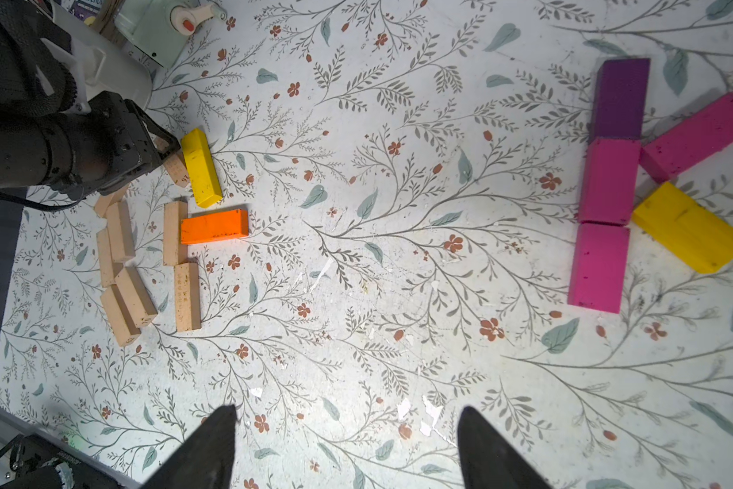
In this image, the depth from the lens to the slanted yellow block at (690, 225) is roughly 21.0 cm.
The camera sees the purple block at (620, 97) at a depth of 23.0 cm.
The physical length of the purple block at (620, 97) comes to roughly 6.0 cm.
